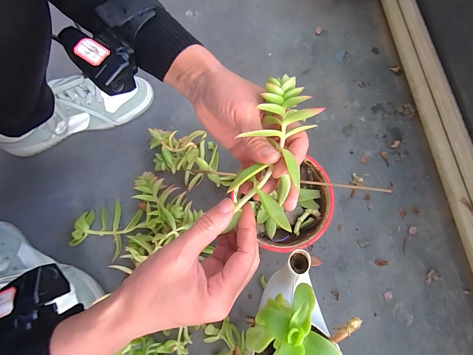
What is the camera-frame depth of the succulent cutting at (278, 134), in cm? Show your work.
Edges: (295, 76), (256, 223)
Physical span parallel to the image plane ≈ 12.1 cm
Span in pixels = √((295 - 256)² + (223 - 76)²) = 152 px
Focal length ≈ 250 px
Depth = focal length · physical span / span in pixels = 250 · 12.1 / 152 = 19.9 cm
